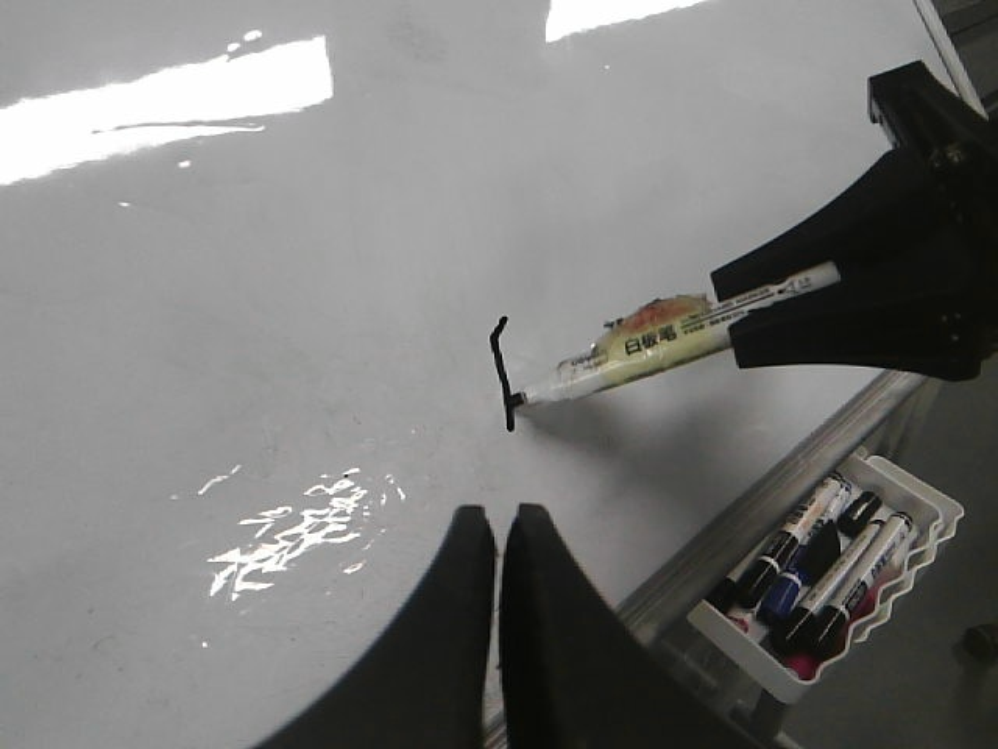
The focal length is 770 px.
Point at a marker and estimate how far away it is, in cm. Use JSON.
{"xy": [674, 331], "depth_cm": 25.2}
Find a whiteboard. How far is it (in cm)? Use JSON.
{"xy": [258, 287], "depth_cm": 23.2}
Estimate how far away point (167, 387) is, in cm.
21.3
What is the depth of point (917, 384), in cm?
43.2
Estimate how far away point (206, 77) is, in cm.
23.6
